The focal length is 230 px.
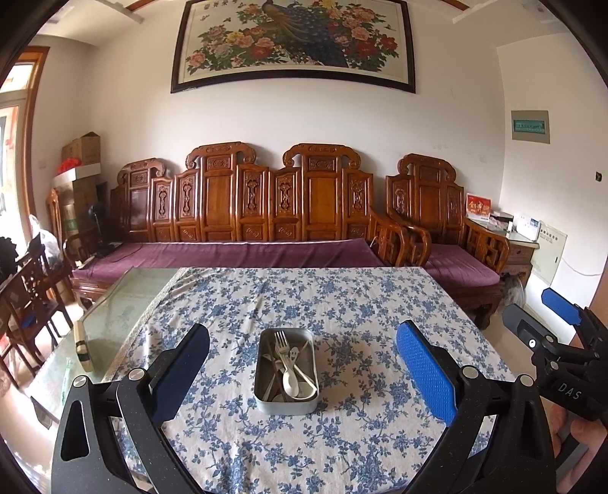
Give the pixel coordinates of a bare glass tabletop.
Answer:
(113,311)

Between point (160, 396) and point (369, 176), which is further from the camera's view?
point (369, 176)

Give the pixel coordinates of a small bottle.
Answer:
[81,344]

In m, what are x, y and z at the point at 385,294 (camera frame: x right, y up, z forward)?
(0.288, -0.125, 0.777)

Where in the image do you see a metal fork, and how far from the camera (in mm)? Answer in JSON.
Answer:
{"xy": [282, 347], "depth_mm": 518}

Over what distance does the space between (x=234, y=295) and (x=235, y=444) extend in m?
0.510

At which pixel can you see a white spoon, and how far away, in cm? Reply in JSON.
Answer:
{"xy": [290, 382], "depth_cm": 41.5}

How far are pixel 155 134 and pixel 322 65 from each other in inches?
52.42

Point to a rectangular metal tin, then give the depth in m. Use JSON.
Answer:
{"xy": [262, 384], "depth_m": 0.444}

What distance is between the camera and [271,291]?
0.785 metres

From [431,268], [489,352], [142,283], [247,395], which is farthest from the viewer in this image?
[431,268]

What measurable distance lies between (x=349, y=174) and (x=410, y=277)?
87.9 centimetres

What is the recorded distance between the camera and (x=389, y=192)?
1.512 meters

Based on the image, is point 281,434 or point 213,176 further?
point 213,176

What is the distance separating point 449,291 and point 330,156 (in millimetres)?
1109

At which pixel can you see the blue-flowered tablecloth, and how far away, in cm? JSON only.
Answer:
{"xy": [342, 296], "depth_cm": 76.2}

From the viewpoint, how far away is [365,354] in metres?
0.529

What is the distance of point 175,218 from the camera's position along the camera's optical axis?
4.915 feet

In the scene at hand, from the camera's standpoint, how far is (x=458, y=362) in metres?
0.466

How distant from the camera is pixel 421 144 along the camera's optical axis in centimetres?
143.0

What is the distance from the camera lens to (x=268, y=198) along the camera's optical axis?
1.497 m

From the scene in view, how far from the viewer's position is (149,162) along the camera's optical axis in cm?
139.0

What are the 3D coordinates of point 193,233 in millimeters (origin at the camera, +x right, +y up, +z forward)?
(-779, 178, 1522)
